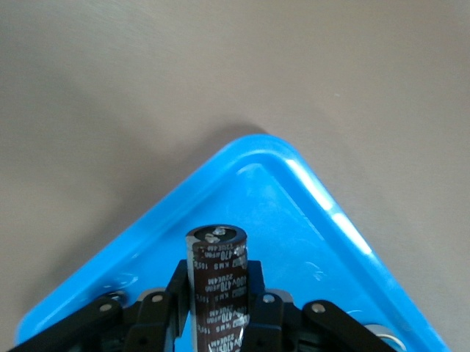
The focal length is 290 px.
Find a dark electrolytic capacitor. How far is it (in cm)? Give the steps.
Pixel: (217, 262)
Edges: (191, 289), (247, 287)
Span in the image = sqrt((247 - 191)^2 + (289 - 287)^2) = 56 px
Real span ≈ 2.5 cm
Distance from the camera = focal length * real span / span in the image = 290 * 2.5 / 56 = 12.9 cm
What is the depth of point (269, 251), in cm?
24.6
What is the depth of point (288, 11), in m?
0.211
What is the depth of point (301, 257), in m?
0.250
